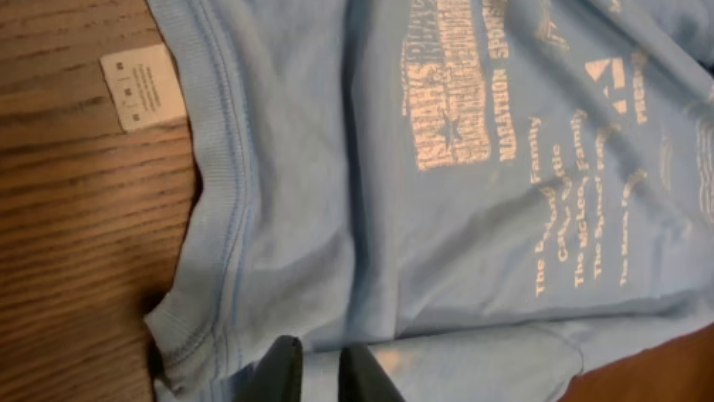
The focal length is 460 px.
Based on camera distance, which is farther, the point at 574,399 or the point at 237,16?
the point at 574,399

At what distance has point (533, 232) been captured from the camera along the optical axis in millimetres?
273

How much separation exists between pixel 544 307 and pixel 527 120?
11.3 centimetres

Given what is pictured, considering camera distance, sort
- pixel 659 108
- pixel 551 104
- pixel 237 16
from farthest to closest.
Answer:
pixel 659 108 > pixel 551 104 > pixel 237 16

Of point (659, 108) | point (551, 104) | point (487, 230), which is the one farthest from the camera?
point (659, 108)

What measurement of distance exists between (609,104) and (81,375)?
31.8 cm

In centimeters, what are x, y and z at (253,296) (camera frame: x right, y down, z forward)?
(-4.1, 3.8, 18.1)

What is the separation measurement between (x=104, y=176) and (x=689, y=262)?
41.6 cm

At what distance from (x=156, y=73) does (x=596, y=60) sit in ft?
0.855

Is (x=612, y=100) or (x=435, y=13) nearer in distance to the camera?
(x=435, y=13)

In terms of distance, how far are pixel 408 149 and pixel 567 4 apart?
0.143 m

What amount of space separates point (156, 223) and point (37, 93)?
56 mm

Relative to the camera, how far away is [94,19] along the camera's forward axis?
143 millimetres

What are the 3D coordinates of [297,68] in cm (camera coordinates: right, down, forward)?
(-2.4, -5.3, 18.4)

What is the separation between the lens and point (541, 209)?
0.274 meters

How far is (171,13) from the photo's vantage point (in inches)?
6.11

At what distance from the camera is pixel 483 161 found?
0.245 metres

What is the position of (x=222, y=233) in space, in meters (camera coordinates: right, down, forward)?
(-0.052, 0.012, 0.173)

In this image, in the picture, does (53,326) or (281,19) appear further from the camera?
(281,19)

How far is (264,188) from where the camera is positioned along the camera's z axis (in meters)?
0.181

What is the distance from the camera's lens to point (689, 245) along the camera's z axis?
372mm

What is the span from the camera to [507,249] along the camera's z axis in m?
0.262

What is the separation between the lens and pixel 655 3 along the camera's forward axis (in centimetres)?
30.2
